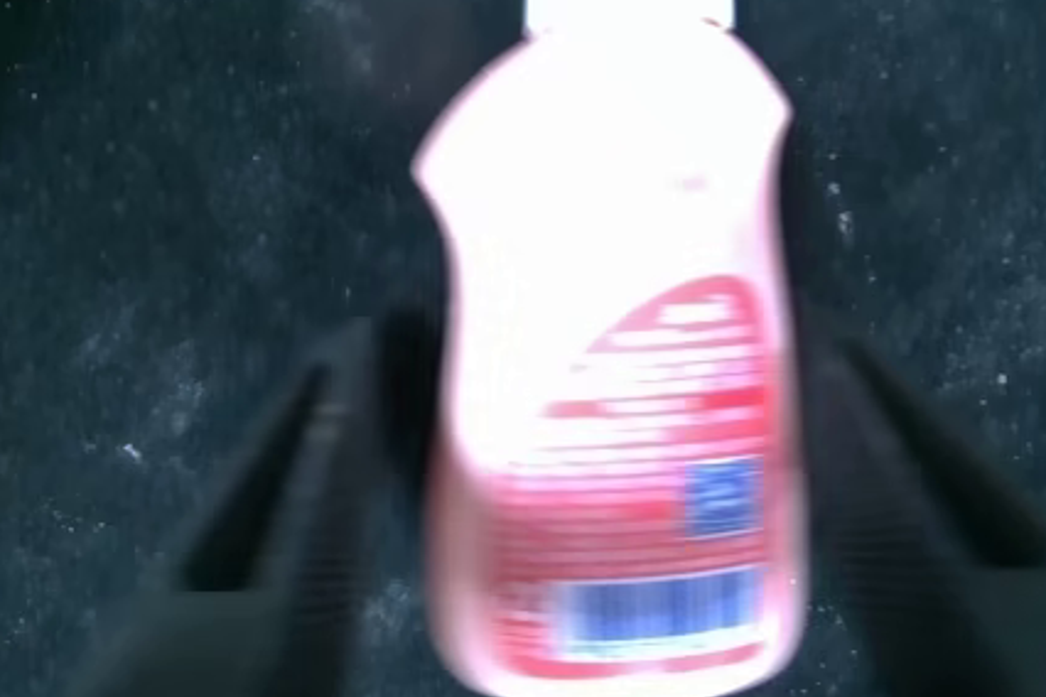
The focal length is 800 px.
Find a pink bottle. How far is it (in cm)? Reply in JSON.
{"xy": [617, 499], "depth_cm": 10.0}
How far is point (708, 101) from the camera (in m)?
0.10
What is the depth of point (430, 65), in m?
0.12
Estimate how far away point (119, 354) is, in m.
0.13
